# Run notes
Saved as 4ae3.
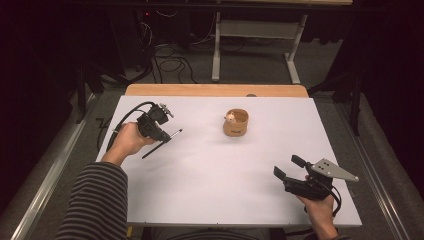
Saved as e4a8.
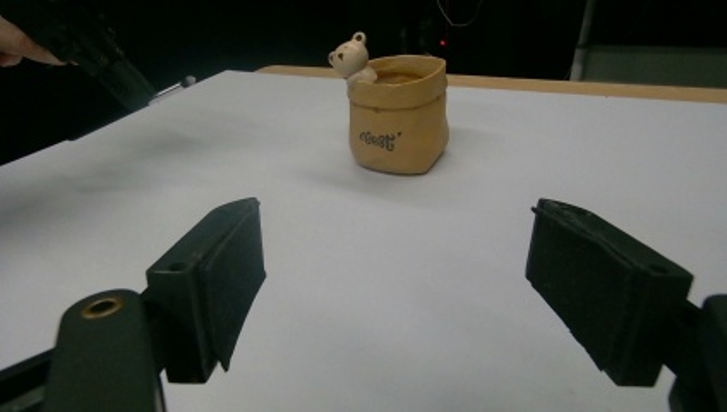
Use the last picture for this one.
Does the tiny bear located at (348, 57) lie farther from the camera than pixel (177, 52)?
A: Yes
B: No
B
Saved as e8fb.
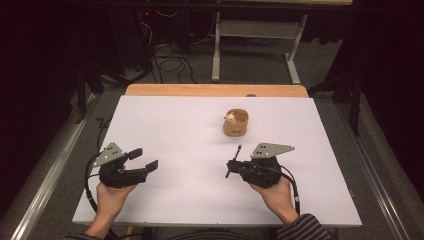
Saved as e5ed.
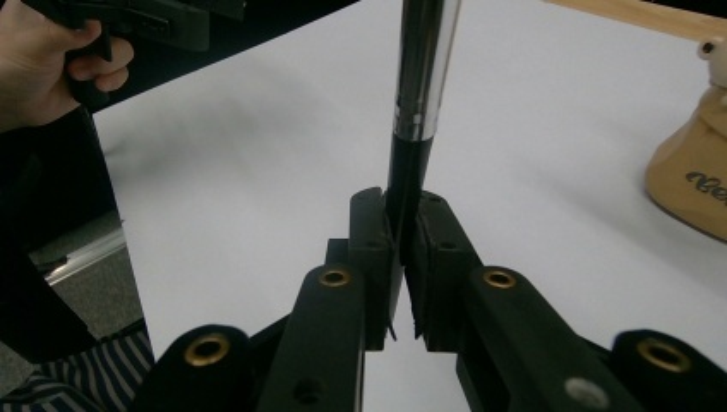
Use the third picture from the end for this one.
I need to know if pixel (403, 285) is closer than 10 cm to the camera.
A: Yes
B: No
B
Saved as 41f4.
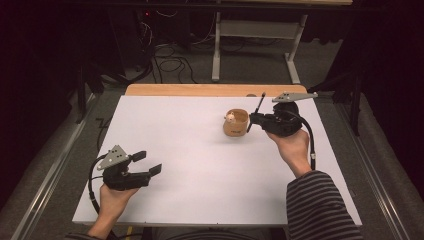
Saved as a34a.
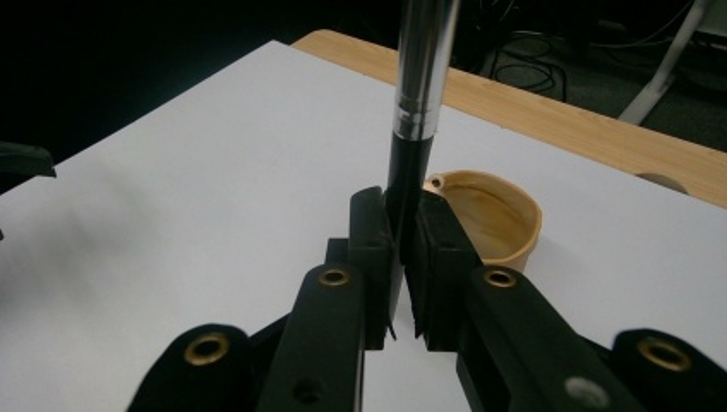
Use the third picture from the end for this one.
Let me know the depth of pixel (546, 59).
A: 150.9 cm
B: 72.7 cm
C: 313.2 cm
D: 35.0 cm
D
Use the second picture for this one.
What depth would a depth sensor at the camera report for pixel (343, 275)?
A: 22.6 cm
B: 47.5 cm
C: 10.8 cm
A
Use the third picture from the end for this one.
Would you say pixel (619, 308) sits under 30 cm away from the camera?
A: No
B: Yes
B
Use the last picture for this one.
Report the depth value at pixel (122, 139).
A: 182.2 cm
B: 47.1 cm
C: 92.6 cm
B
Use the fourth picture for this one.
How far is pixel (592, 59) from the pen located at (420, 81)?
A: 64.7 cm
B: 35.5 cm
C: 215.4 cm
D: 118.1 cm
B
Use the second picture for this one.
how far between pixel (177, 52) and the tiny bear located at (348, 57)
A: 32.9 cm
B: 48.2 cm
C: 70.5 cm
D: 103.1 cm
C
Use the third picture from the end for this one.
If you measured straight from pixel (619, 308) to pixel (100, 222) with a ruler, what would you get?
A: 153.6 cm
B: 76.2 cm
A
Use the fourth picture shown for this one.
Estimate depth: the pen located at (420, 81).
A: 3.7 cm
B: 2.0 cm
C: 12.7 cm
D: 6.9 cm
D
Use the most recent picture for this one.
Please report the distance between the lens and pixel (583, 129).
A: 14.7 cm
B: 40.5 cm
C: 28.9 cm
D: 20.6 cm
B
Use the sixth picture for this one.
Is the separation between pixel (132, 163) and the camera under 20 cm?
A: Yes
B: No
B
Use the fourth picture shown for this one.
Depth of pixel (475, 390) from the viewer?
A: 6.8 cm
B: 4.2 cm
A
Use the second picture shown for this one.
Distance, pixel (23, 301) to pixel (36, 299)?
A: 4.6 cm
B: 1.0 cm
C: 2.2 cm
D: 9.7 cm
B
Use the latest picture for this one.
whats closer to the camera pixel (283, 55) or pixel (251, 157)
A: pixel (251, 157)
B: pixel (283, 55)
A
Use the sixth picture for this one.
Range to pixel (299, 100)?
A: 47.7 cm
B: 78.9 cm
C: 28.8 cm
A
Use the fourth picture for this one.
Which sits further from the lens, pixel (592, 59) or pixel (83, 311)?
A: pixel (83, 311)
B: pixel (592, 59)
A
